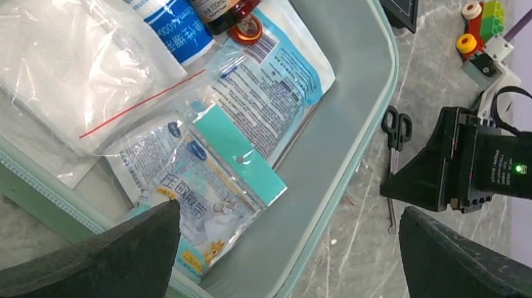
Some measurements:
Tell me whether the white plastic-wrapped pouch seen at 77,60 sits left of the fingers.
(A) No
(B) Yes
(B) Yes
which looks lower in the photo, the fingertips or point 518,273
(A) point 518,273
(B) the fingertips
(A) point 518,273
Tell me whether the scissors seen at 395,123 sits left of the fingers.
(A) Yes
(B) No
(B) No
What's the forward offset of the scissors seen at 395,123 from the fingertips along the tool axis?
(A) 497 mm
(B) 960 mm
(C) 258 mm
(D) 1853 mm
(C) 258 mm
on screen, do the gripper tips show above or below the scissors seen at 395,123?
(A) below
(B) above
(A) below
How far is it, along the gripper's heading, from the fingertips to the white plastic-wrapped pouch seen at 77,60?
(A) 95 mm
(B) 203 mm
(A) 95 mm
